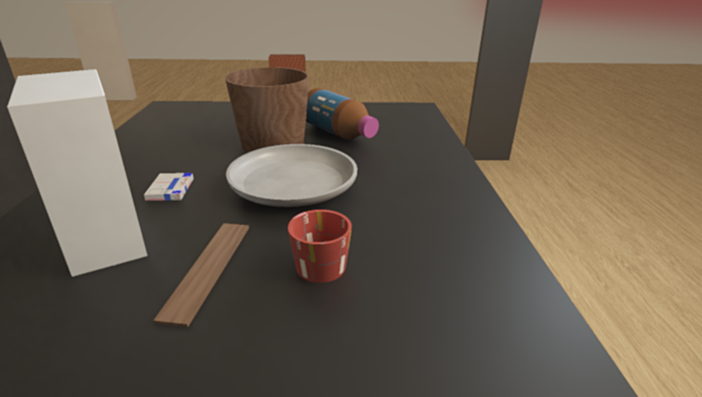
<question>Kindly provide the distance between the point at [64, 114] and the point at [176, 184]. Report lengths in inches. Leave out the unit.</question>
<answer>7.8</answer>
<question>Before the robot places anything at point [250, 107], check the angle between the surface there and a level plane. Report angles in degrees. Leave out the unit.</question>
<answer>84</answer>
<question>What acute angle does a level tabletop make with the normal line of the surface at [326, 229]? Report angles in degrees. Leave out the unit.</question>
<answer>6</answer>
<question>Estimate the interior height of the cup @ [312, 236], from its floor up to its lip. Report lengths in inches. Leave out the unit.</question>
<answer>1.7</answer>
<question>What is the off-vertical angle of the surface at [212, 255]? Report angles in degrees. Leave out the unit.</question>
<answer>90</answer>
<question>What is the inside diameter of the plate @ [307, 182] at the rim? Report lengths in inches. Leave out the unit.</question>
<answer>6.0</answer>
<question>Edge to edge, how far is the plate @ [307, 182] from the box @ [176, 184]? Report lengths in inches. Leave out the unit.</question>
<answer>2.0</answer>
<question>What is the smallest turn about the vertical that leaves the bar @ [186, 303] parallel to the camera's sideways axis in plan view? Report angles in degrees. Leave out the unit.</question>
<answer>83</answer>
